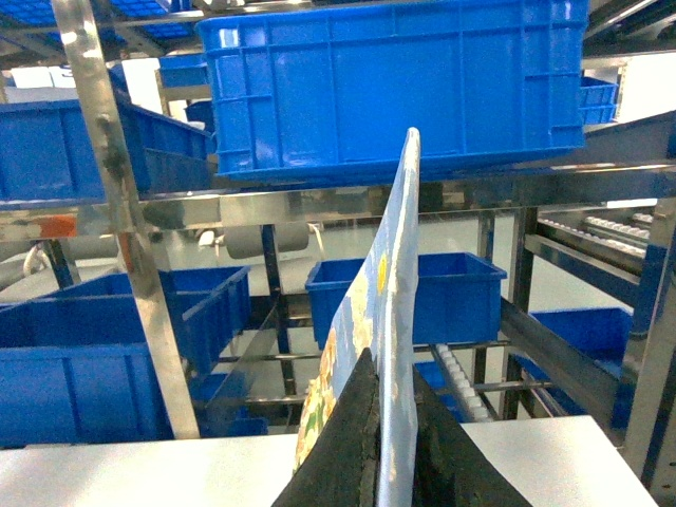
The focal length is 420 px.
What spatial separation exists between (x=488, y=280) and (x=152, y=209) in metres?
0.763

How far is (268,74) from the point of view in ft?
1.410

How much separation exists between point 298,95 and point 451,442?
1.398ft

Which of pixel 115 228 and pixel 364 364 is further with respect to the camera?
pixel 115 228

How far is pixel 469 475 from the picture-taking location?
0.062 meters

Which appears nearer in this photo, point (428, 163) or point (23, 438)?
point (428, 163)

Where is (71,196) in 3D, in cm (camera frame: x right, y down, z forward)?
(-45.4, -11.3, 70.3)

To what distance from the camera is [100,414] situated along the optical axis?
0.668m

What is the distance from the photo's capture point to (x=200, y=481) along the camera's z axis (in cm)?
53.6

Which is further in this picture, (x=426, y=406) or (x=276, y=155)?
(x=276, y=155)

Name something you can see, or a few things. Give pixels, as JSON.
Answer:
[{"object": "table", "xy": [138, 469]}, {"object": "flower gift bag", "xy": [393, 243]}]

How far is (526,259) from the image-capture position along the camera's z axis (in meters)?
1.223

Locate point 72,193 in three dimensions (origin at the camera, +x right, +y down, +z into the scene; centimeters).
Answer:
(-45.1, -11.8, 70.0)

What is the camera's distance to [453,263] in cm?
129.2

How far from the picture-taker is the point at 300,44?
420 millimetres

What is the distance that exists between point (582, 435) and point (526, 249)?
0.751 meters

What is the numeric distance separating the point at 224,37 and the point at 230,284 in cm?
75.7

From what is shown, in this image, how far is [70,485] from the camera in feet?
1.806
